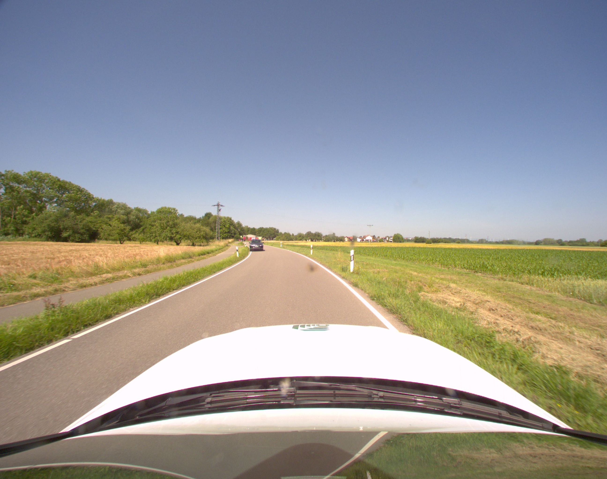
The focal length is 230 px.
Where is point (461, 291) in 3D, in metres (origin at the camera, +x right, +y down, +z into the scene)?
(5.93, 2.02, 8.73)

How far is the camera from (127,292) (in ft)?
21.2

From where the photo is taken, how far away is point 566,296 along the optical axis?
28.7ft

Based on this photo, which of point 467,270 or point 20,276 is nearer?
point 20,276

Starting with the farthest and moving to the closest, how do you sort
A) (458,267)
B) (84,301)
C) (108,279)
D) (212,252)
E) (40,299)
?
1. (212,252)
2. (458,267)
3. (108,279)
4. (40,299)
5. (84,301)

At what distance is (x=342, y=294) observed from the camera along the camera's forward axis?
20.1ft

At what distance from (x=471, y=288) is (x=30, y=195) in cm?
8499

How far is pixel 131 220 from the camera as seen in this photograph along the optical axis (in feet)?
241

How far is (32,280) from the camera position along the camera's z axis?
26.7ft

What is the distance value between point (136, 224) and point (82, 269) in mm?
79001

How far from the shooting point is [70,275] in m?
9.48

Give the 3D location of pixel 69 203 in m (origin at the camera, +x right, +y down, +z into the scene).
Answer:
(-63.08, -9.13, 60.07)

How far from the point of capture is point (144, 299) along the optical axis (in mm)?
6234

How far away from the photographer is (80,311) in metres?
4.68

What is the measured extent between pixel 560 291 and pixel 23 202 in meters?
94.0

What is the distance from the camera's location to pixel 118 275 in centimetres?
1086

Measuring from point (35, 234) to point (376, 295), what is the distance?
7365cm

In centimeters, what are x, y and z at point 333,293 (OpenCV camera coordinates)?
(73, 152, 633)

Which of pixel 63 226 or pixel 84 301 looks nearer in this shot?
pixel 84 301

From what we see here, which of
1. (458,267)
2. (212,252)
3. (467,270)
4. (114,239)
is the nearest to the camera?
(467,270)

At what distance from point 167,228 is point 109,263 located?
1485 inches

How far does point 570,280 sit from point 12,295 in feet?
65.5

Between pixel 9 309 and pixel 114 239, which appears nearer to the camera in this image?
pixel 9 309
